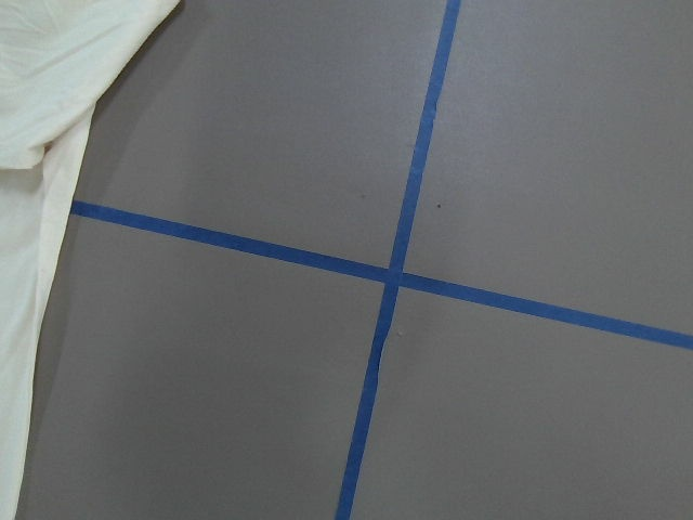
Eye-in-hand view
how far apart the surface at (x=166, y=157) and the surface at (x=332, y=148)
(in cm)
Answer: 11.8 centimetres.
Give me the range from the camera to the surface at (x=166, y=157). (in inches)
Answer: 13.9 inches.
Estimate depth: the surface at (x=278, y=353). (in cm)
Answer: 34.2 centimetres.
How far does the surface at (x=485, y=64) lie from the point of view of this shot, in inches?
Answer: 14.6 inches.
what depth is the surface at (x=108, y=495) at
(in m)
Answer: 0.328 metres.
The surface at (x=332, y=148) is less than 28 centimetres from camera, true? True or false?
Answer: False.
